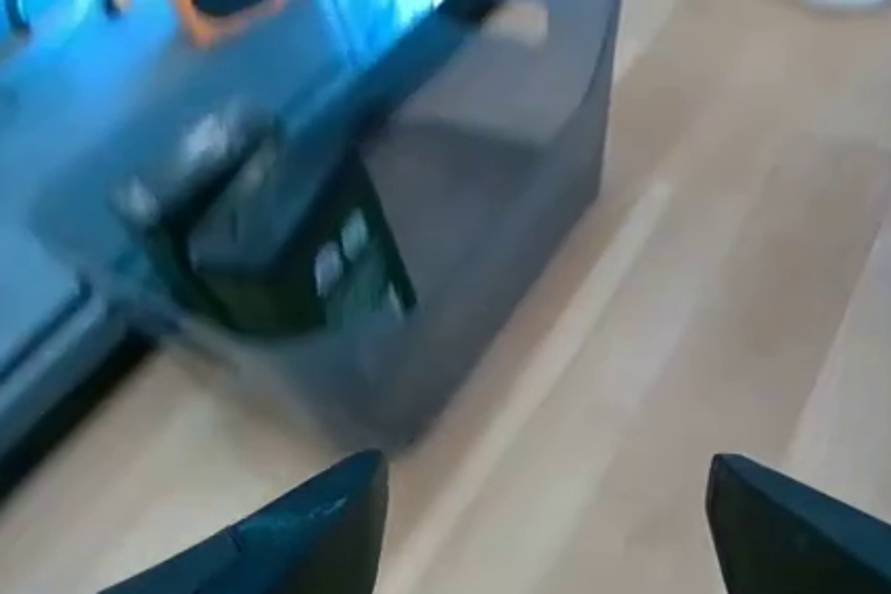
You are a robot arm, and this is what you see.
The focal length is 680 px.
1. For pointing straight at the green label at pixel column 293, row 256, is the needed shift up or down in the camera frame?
up
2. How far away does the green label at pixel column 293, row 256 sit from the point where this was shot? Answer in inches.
7.5 inches
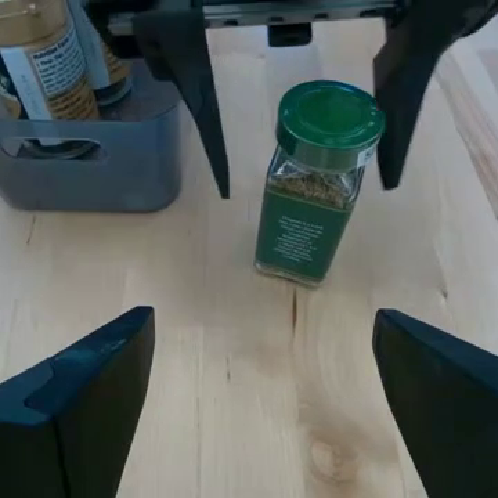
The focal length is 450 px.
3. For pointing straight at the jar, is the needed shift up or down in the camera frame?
up
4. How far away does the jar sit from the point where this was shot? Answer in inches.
7.4 inches
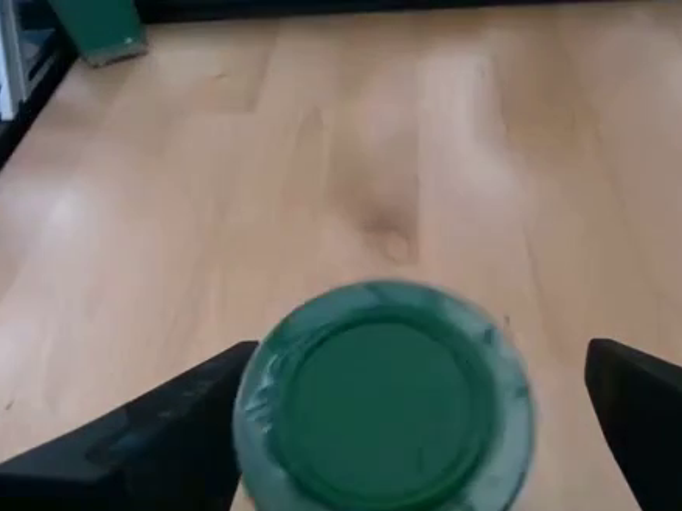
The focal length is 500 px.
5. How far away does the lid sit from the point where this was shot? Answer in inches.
2.9 inches
